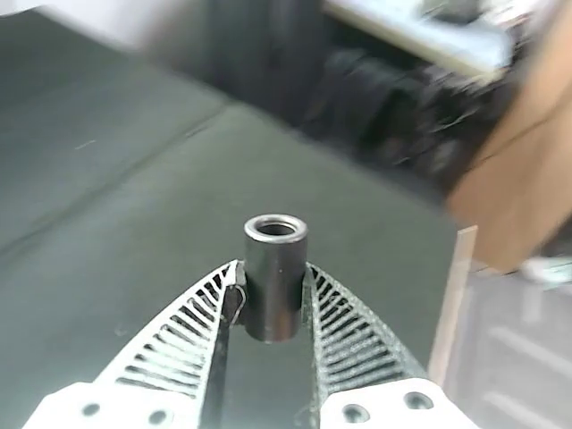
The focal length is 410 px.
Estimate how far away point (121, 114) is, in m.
0.431
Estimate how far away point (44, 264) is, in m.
0.288
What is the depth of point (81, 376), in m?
0.241
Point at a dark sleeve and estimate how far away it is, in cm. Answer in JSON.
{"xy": [275, 246], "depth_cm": 11.8}
